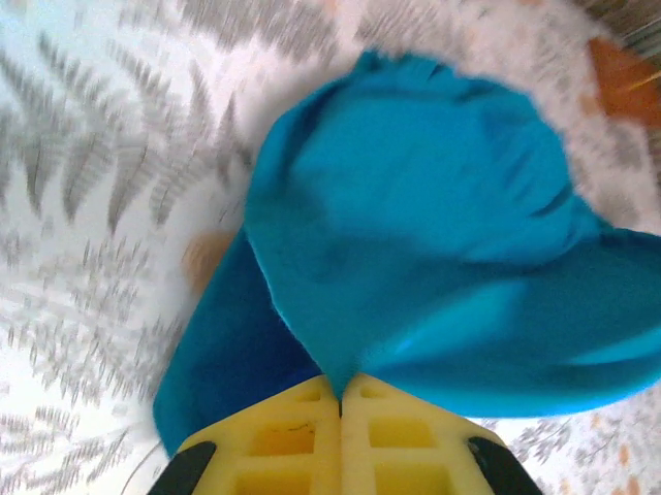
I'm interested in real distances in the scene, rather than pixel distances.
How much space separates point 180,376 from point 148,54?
175 millimetres

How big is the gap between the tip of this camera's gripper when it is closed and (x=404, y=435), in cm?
2.4

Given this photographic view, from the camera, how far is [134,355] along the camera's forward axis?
191 mm

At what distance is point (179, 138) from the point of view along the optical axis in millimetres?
223

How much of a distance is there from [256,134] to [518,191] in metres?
0.241

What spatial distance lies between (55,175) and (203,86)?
0.097 meters

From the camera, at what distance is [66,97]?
19.5cm

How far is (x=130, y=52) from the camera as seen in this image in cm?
21.6

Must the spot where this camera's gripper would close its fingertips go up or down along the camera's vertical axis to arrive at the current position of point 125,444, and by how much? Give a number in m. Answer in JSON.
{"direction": "down", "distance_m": 0.056}

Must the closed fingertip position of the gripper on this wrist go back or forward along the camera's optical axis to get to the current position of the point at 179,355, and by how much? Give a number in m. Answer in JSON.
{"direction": "forward", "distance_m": 0.102}

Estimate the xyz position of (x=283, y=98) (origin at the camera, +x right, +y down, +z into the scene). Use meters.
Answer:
(-0.034, -0.100, 0.268)

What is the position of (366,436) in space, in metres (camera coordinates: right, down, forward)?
(0.005, 0.031, 0.065)

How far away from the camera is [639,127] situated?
26.45 inches

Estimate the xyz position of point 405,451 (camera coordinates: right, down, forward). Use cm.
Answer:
(1.1, 3.1, 6.0)

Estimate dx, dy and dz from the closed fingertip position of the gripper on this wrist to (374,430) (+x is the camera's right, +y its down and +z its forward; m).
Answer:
(0.005, -0.002, -0.023)

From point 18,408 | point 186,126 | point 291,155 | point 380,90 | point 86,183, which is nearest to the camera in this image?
point 18,408

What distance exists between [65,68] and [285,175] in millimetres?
123

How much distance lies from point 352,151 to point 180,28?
0.127 m

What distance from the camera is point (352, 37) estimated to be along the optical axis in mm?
317

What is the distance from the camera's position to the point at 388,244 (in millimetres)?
274

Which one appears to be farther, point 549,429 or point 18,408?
point 549,429

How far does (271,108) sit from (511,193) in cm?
22.4

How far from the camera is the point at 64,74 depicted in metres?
0.196

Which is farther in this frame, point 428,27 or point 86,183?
point 428,27

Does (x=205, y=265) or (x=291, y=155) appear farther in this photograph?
(x=291, y=155)

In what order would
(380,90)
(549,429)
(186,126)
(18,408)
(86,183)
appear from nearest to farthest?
1. (18,408)
2. (86,183)
3. (186,126)
4. (380,90)
5. (549,429)

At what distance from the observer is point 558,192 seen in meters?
0.385
